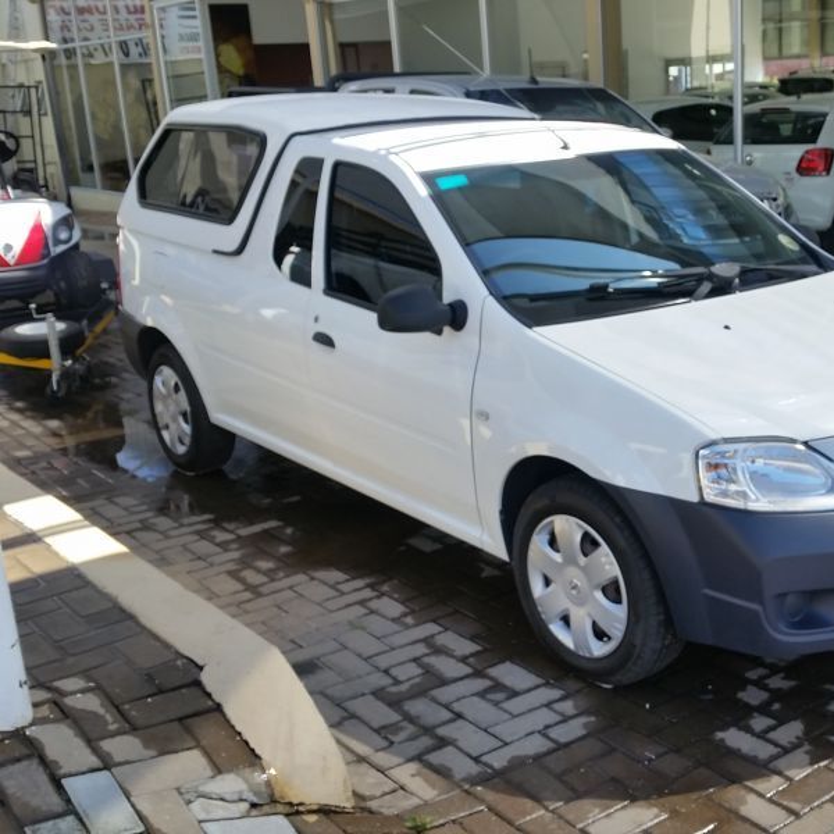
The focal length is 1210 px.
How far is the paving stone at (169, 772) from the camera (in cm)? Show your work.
Endpoints: (119, 782), (209, 763)
Real span: about 24.9 cm
Span in the image = sqrt((209 - 119)^2 + (782 - 763)^2) = 92 px
Distance from the camera = focal length * real span / span in the image = 1210 * 24.9 / 92 = 327.5 cm
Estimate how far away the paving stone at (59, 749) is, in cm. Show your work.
Endpoints: (25, 730), (102, 766)
Real span: about 23.6 cm
Span in the image = sqrt((102 - 25)^2 + (766 - 730)^2) = 85 px
Distance from the camera = focal length * real span / span in the image = 1210 * 23.6 / 85 = 336.0 cm
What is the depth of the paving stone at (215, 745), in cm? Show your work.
Endpoints: (182, 721), (258, 764)
Real span: about 24.9 cm
Span in the image = sqrt((258 - 182)^2 + (764 - 721)^2) = 87 px
Distance from the camera = focal length * real span / span in the image = 1210 * 24.9 / 87 = 346.3 cm
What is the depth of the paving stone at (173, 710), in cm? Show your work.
Endpoints: (126, 718), (209, 696)
Real span: about 25.9 cm
Span in the image = sqrt((209 - 126)^2 + (718 - 696)^2) = 86 px
Distance from the camera = focal length * real span / span in the image = 1210 * 25.9 / 86 = 364.4 cm
